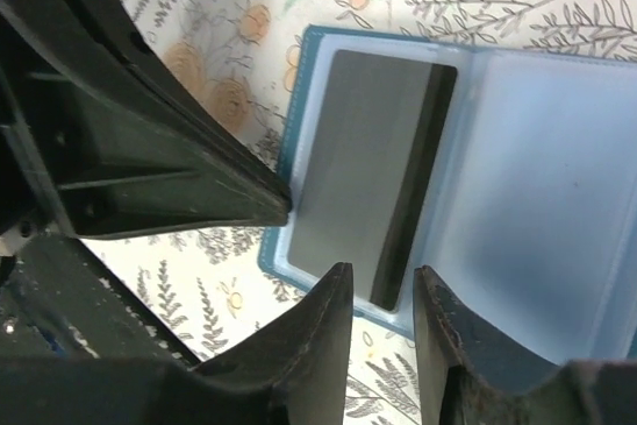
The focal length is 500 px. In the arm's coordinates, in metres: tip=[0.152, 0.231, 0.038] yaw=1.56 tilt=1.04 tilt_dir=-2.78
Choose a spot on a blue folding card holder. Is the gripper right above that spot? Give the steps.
Blue folding card holder: pixel (515, 168)
Spot straight below the gripper: (433, 270)
Error right in the picture: about 0.035 m
Error up in the picture: about 0.031 m
Picture right, in the arm's axes = (cos(yaw), sin(yaw)) = (cos(1.56), sin(1.56)) = (0.011, 1.000)
Picture up, in the arm's axes = (-sin(yaw), cos(yaw)) = (-1.000, 0.011)
Move = error right * picture right + error up * picture up = 0.035 * (0.011, 1.000) + 0.031 * (-1.000, 0.011) = (-0.031, 0.035) m
Goal = tip + move = (0.152, 0.231) + (-0.031, 0.035) = (0.121, 0.266) m
Distance to move = sqrt((-0.031)^2 + 0.035^2) = 0.047 m
Lined up (within 0.02 m)? 0.047 >= 0.02, so no
